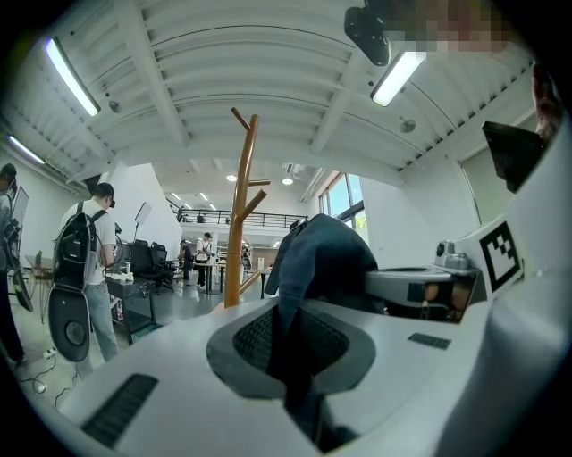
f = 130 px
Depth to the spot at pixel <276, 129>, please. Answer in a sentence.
The spot at pixel <276, 129> sits 1.56 meters from the camera.
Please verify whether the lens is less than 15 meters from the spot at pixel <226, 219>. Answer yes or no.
Yes
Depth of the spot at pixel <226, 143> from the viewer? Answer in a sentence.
The distance between the camera and the spot at pixel <226, 143> comes out to 1.61 meters.
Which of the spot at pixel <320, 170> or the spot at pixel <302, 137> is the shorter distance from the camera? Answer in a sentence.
From the camera's viewpoint, the closer of the spot at pixel <320, 170> and the spot at pixel <302, 137> is the spot at pixel <302, 137>.
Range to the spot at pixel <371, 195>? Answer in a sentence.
Seen from the camera, the spot at pixel <371, 195> lies at a depth of 3.02 meters.
